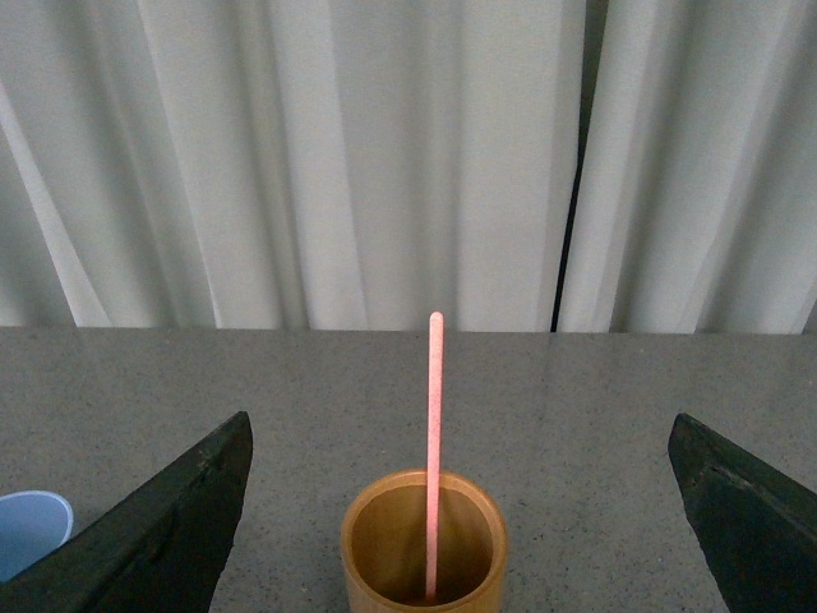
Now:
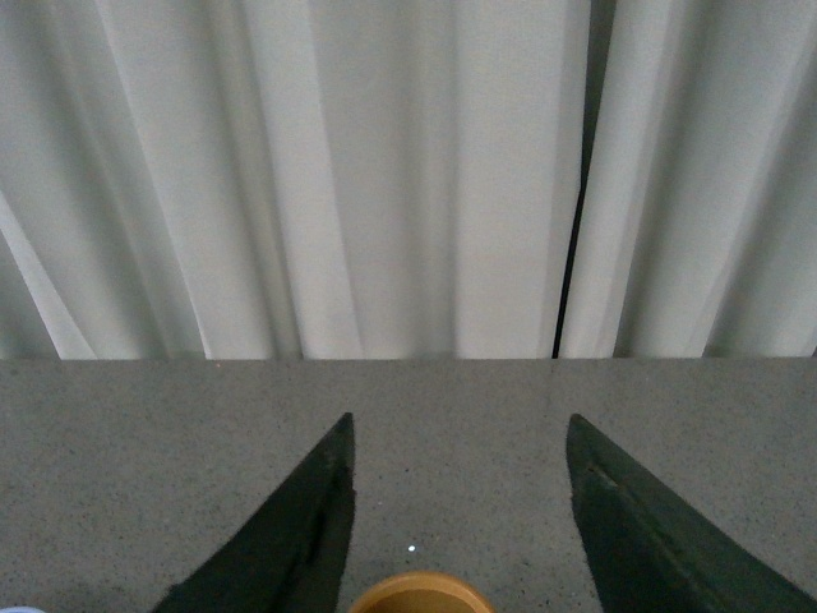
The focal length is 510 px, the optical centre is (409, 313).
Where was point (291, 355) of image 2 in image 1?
[298, 326]
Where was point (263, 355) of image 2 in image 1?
[271, 325]
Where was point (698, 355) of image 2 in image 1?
[691, 330]
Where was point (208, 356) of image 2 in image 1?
[219, 325]
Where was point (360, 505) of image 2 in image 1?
[364, 452]
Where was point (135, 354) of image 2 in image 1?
[149, 321]
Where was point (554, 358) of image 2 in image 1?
[552, 332]
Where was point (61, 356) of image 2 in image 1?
[78, 324]
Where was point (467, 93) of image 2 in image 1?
[472, 68]
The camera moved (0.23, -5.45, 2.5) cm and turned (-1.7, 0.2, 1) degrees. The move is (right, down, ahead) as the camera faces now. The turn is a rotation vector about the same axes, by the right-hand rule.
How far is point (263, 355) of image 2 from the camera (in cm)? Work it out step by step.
Same point in image 1: (271, 325)
Lens distortion: small
Without the rotation = (271, 325) rotated by (1.7, -0.2, -1) degrees = (269, 312)
Disparity in y = 312 − 355 = -43 px
Pixels from centre = 312 − 313 = -1 px
Depth = (focal length × move down − pixels from centre × move ahead) ÷ disparity = (510 × (-5.45) − (-1) × 2.5) ÷ (-43) = (-2779.5 − (-2.5)) ÷ (-43) = -2777 ÷ (-43) = 64.6 cm
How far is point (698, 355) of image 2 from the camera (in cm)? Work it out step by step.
Same point in image 1: (691, 330)
Lens distortion: small
Without the rotation = (691, 330) rotated by (1.7, -0.2, -1) degrees = (689, 310)
Disparity in y = 310 − 355 = -45 px
Pixels from centre = 310 − 313 = -3 px
Depth = (focal length × move down − pixels from centre × move ahead) ÷ disparity = (510 × (-5.45) − (-3) × 2.5) ÷ (-45) = (-2779.5 − (-7.5)) ÷ (-45) = -2772 ÷ (-45) = 61.6 cm
